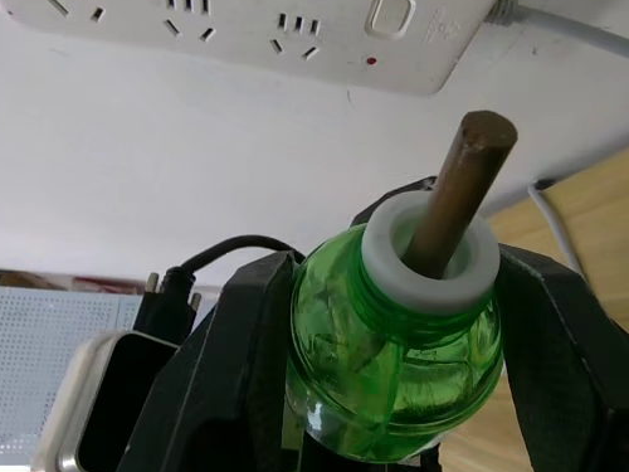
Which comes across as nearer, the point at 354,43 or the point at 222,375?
the point at 222,375

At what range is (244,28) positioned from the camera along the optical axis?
0.673ft

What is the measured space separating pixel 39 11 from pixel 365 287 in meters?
0.202

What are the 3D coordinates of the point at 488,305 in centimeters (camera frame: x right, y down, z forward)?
(3.1, 1.2, 8.5)

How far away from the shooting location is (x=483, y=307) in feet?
0.262

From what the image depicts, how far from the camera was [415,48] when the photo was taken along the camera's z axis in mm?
208

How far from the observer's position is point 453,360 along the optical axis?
0.083 m

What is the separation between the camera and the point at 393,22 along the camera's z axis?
0.195 m

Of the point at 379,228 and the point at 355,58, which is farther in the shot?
the point at 355,58

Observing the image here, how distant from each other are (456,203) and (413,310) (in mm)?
19

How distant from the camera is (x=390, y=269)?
7.5cm

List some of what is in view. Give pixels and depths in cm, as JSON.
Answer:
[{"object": "green liquid bottle", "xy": [388, 366], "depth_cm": 8.2}]

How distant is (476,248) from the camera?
79mm

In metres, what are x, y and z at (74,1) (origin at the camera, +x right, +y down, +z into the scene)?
(-0.096, -0.094, 0.198)

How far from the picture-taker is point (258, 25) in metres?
0.203

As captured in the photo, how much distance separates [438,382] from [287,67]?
178mm

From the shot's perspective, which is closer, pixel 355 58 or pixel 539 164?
pixel 355 58

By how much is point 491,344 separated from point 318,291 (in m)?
0.032
